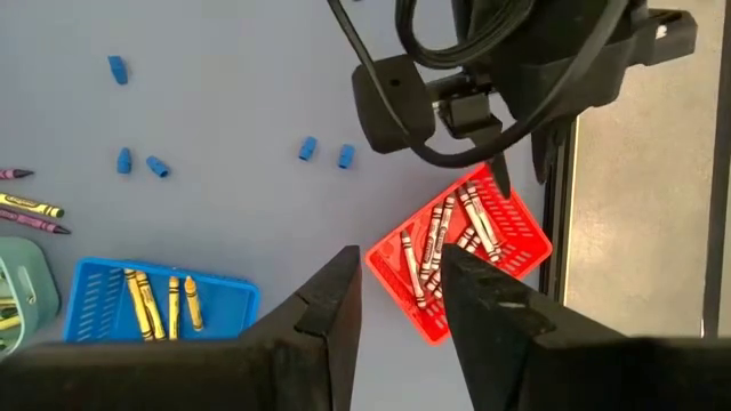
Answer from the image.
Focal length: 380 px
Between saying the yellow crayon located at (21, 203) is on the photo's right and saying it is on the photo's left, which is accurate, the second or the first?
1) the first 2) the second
2)
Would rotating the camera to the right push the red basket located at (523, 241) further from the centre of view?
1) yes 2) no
2)
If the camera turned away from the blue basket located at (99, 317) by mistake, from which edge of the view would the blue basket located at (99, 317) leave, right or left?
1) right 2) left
2)
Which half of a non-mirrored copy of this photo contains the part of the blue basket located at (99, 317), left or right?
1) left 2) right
1)
